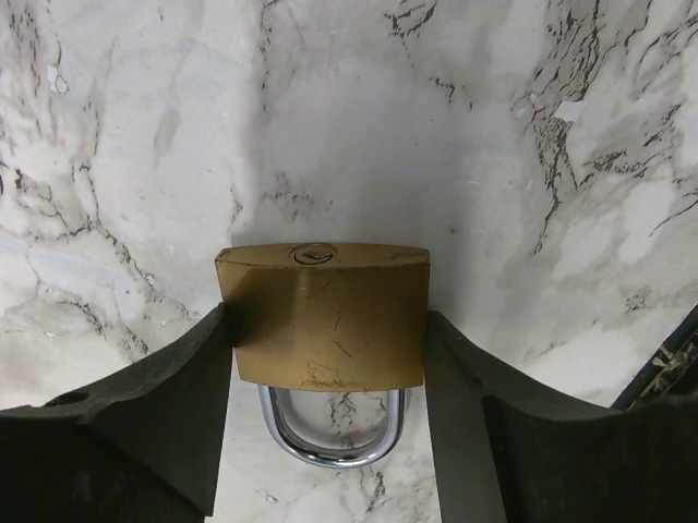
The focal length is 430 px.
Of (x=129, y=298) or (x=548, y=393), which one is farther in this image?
(x=129, y=298)

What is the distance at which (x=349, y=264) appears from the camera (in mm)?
127

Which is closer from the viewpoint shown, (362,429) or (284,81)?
(284,81)

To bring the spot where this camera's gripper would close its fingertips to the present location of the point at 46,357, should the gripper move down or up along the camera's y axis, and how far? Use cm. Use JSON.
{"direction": "down", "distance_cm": 1.9}

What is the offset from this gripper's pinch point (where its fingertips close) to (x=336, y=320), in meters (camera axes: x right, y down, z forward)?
(0.002, -0.002, -0.017)

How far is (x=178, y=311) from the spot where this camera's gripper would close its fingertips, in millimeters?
59

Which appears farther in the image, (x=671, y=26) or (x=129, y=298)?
(x=129, y=298)

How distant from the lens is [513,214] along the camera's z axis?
0.133m

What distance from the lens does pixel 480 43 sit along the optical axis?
112mm

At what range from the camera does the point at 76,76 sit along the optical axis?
122mm

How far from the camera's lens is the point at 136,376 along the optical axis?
0.284 feet

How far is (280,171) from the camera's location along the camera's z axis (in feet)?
0.432

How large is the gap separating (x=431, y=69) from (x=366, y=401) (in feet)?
0.408

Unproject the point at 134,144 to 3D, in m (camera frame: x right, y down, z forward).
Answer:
(-0.067, -0.038, 0.130)

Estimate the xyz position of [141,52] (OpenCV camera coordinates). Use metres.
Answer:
(-0.059, -0.060, 0.118)

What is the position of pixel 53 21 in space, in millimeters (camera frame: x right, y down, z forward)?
(-82, -67, 116)

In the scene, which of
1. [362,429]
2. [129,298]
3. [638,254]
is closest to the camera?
[638,254]

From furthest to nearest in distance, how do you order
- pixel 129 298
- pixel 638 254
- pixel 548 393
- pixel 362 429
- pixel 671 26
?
pixel 362 429 → pixel 129 298 → pixel 638 254 → pixel 671 26 → pixel 548 393

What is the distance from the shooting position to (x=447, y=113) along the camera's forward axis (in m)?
0.121

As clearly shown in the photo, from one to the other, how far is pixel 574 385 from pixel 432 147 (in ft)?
0.357

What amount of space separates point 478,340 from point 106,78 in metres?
0.147

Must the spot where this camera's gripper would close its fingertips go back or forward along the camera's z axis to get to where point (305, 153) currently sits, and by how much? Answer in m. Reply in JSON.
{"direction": "back", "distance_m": 0.021}

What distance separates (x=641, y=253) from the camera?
0.137 meters

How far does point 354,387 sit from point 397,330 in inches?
0.98

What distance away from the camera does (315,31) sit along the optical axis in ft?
0.371

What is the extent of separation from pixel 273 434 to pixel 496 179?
12.9 cm

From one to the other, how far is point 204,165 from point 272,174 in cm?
2.1
